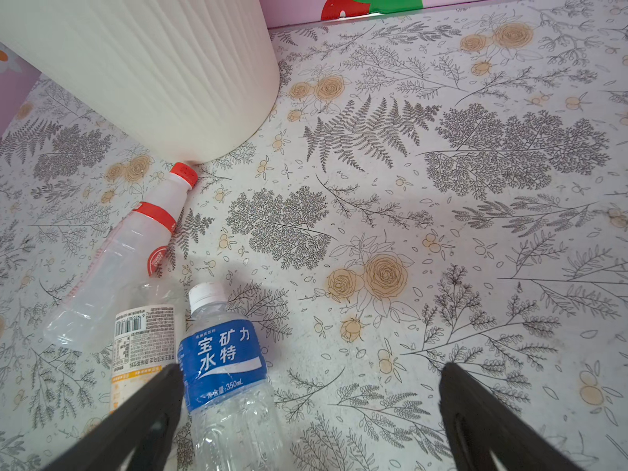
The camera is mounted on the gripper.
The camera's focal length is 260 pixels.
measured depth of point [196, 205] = 33 cm
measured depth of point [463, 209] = 25 cm
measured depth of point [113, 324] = 25 cm
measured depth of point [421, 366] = 22 cm
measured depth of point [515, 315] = 21 cm
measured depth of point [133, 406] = 7 cm
